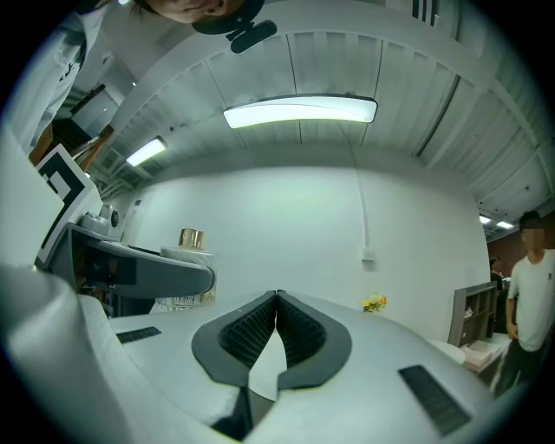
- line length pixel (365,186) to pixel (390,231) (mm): 458
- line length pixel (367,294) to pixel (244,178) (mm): 1506
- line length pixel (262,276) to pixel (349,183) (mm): 1092
